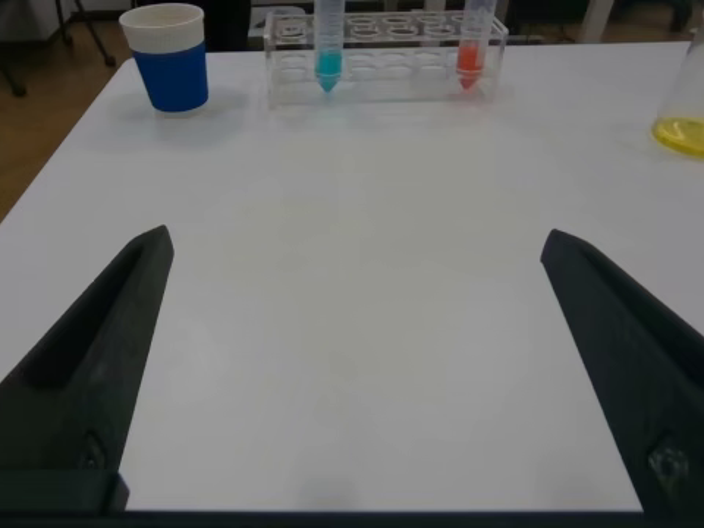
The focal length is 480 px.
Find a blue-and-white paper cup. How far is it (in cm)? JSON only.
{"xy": [173, 56], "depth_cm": 43.7}
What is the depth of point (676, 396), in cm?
8.0
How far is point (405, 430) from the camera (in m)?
0.239
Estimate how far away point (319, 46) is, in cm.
46.6
